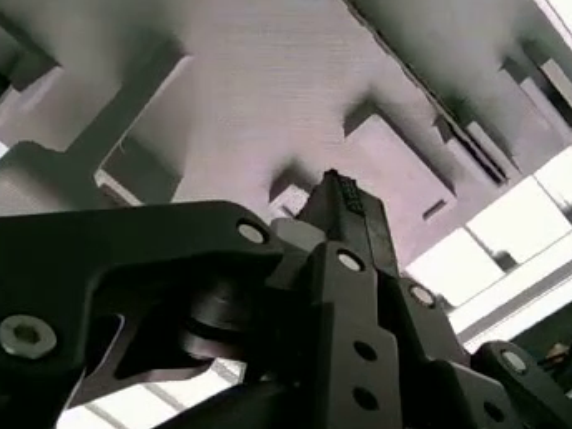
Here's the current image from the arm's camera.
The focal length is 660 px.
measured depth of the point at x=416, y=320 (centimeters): 11.5
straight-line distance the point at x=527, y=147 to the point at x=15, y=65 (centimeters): 22.1
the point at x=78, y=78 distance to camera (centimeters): 28.7
